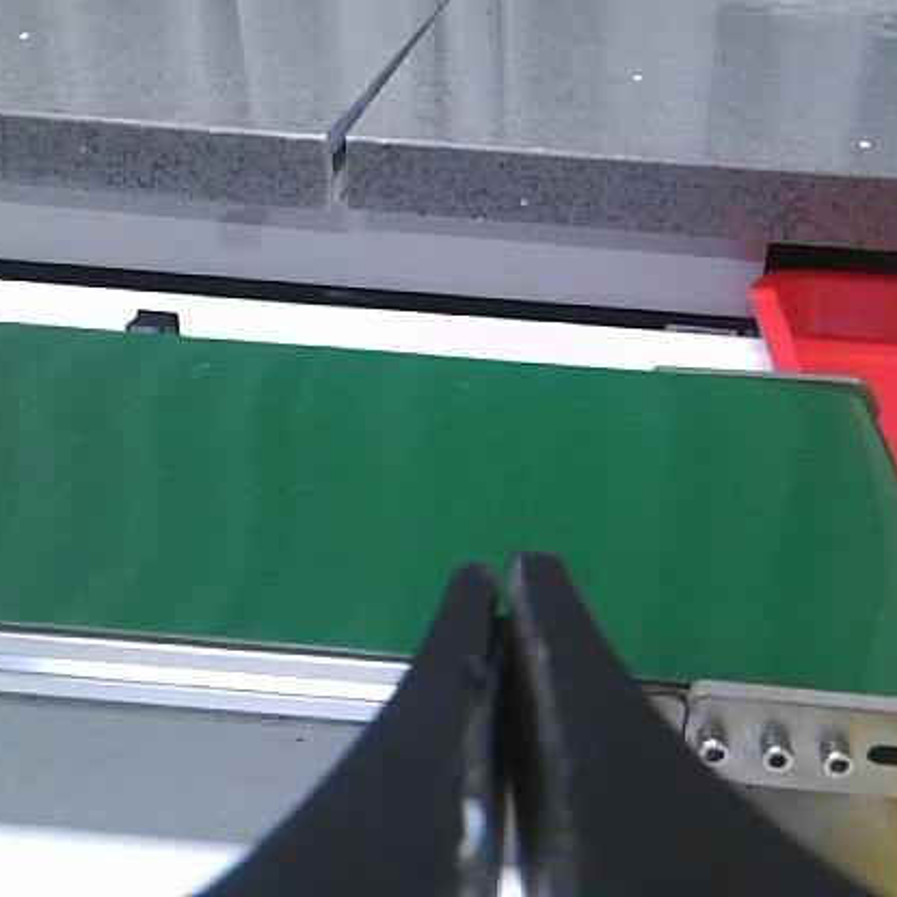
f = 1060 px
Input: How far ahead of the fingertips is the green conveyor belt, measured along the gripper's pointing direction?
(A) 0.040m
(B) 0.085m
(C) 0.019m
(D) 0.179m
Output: (D) 0.179m
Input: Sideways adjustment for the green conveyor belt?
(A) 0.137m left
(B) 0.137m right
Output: (A) 0.137m left
